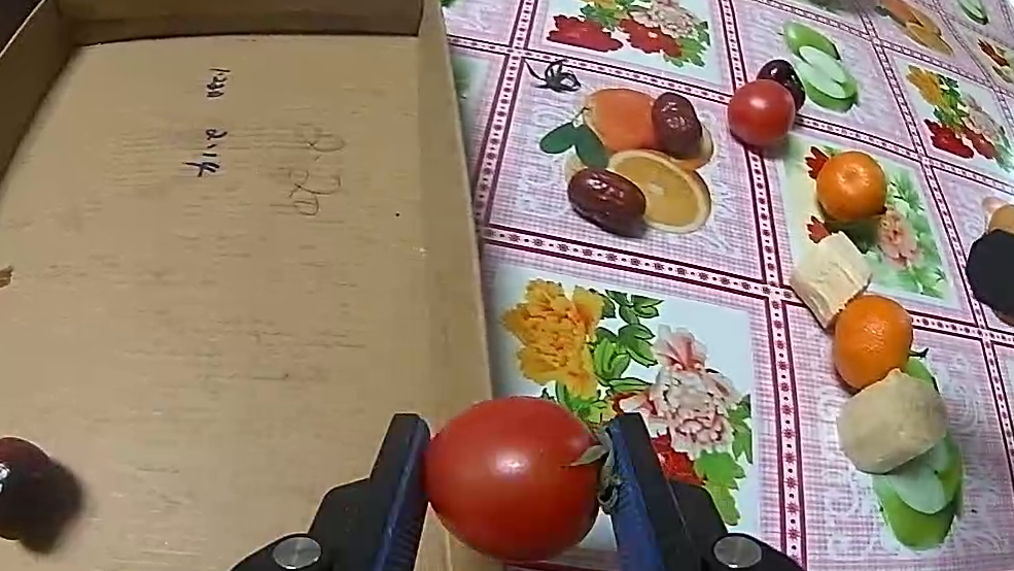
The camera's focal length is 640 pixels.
What's the actual width across the red tomato at <509, 486> in millimetres? Tell me briefly.

About 30 millimeters across.

Which is more close to camera, the red tomato at <509, 486> or the shallow brown cardboard tray at <154, 277>? Tell me briefly.

The closer one is the red tomato.

Kindly provide the distance between the red tomato at <509, 486> and the shallow brown cardboard tray at <154, 277>. Report lengths in millimetres. Tell me briefly.

159 millimeters

